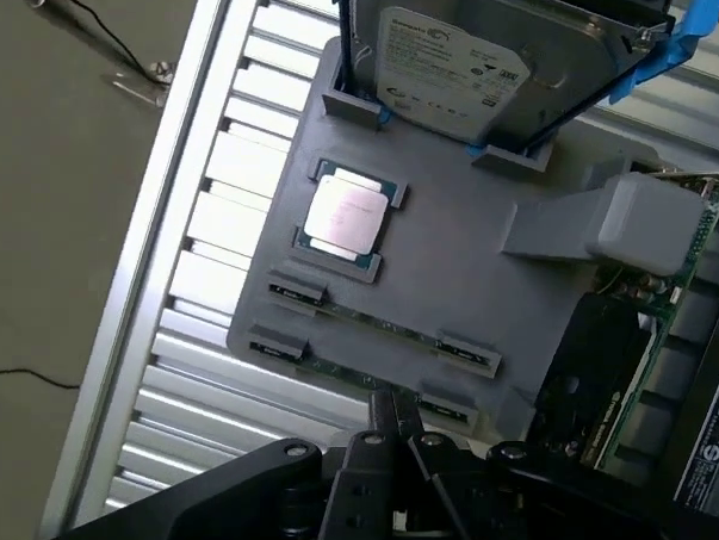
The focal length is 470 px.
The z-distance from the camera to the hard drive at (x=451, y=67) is 194 mm.
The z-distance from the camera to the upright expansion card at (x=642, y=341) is 219 mm.
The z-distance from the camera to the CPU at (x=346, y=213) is 277 mm.
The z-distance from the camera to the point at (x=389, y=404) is 141 mm.
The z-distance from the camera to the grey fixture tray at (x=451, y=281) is 293 mm.
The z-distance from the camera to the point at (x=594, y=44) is 148 mm.
